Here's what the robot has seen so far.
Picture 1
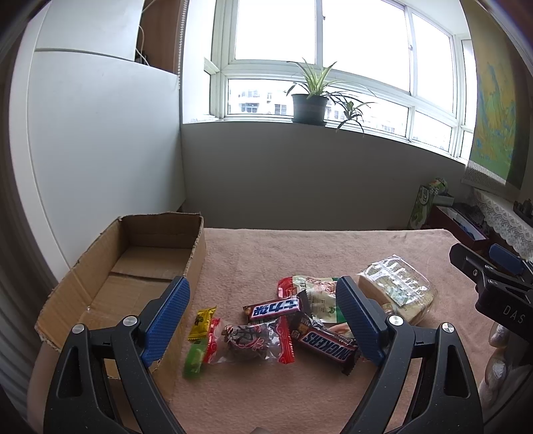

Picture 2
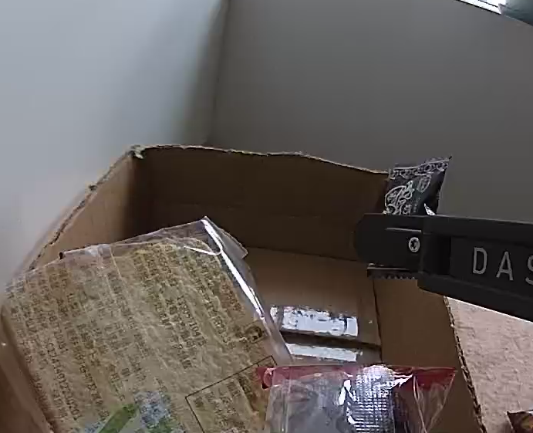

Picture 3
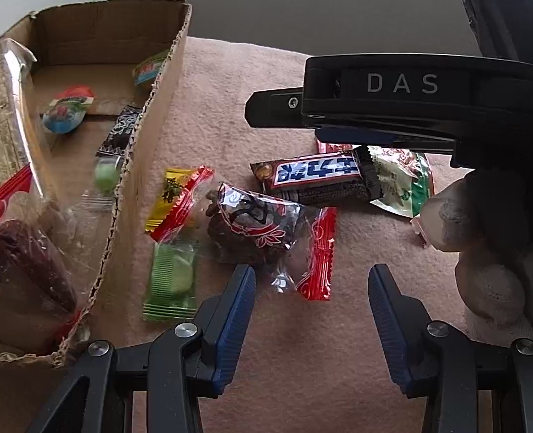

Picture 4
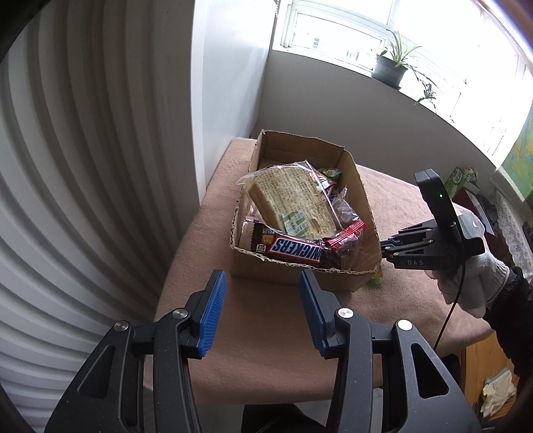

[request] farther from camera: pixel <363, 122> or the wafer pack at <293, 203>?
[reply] pixel <363, 122>
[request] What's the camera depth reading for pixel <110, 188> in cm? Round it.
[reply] roughly 24 cm
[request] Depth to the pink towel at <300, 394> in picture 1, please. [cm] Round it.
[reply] roughly 14 cm
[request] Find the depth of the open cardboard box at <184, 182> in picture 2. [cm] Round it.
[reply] roughly 29 cm
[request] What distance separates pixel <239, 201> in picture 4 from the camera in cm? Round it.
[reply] roughly 22 cm
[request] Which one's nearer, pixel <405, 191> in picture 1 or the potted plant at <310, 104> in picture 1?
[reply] the potted plant at <310, 104> in picture 1
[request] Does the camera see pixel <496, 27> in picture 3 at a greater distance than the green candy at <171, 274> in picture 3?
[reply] no
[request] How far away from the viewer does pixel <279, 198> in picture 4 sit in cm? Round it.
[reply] roughly 23 cm
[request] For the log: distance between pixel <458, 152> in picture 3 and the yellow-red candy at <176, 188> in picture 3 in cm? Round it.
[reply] roughly 14 cm
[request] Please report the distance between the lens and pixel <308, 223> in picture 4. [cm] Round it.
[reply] roughly 23 cm
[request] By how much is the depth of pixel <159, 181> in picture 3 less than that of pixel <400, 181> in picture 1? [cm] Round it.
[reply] 61 cm
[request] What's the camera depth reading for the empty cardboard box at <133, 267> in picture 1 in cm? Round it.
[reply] roughly 27 cm
